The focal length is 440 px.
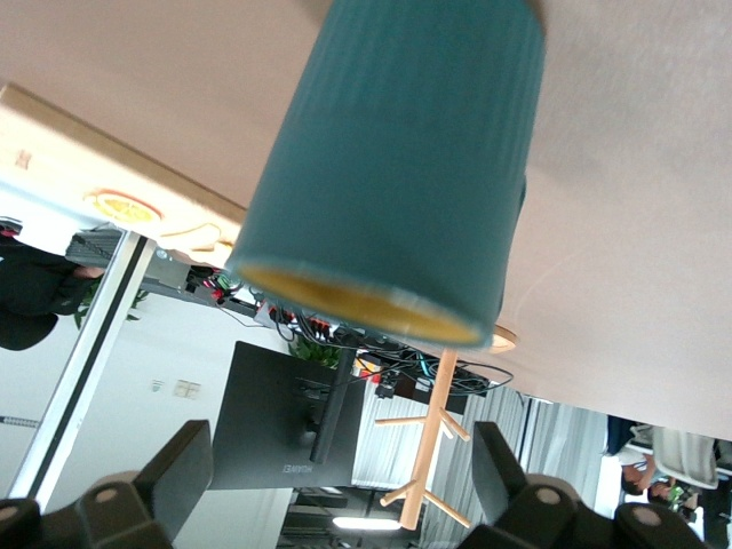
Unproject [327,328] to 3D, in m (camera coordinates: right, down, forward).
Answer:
(-0.085, 0.100, 0.900)

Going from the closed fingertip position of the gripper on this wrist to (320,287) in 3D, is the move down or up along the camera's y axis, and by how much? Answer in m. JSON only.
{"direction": "up", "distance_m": 0.060}

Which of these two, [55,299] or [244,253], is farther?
[55,299]

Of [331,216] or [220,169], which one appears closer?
[331,216]

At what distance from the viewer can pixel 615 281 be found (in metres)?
0.303

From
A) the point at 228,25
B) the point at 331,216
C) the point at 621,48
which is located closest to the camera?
the point at 331,216

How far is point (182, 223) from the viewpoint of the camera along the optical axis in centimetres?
42.6

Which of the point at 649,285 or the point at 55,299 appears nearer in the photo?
the point at 649,285

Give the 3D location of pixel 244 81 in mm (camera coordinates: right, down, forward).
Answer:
(-58, -92, 205)

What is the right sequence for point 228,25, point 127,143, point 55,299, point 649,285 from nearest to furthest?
point 228,25 → point 649,285 → point 127,143 → point 55,299

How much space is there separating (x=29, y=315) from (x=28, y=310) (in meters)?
0.070

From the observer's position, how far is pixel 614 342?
0.461 m

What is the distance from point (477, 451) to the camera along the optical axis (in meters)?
0.143

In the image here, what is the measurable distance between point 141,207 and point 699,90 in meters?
0.407

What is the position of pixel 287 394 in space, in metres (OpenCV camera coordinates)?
(-0.202, 0.283, 1.094)

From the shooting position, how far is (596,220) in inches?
9.13

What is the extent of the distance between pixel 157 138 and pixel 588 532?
0.314 metres

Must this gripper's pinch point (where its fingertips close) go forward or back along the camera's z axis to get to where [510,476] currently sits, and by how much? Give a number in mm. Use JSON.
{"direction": "back", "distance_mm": 48}

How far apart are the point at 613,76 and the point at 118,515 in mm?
184

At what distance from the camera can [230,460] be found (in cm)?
97.2

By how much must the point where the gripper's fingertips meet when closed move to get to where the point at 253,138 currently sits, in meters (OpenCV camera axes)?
(-0.057, -0.144, 0.093)

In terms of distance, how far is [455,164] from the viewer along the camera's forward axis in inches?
4.17

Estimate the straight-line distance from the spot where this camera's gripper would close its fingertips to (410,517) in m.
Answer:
0.516

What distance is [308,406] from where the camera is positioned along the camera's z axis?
1.140m

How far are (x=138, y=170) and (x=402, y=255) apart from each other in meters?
0.304

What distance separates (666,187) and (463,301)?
140 mm

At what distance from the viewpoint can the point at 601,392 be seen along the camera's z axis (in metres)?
0.864
